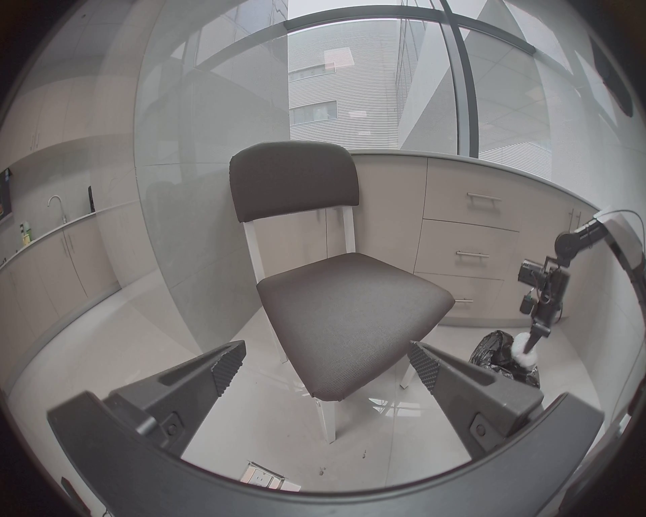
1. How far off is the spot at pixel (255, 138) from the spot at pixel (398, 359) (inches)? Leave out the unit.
41.9
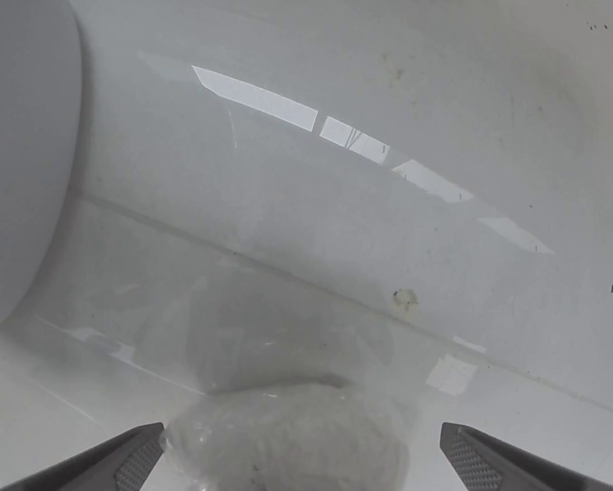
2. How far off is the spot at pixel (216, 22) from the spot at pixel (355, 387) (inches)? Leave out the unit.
6.1
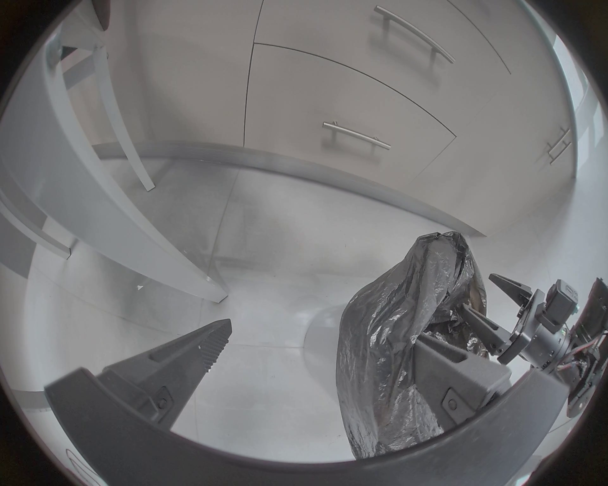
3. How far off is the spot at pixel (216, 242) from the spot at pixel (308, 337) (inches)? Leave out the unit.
11.5
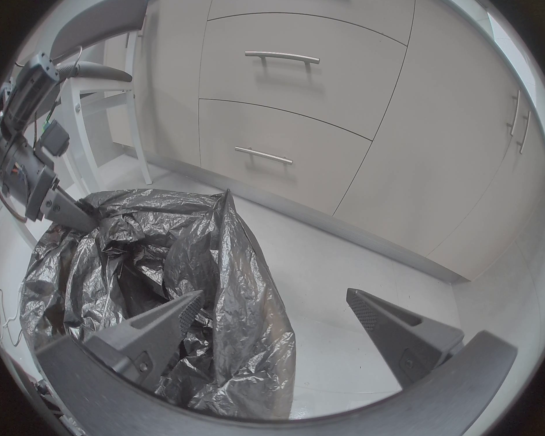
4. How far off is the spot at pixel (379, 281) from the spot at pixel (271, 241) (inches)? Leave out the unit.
15.2
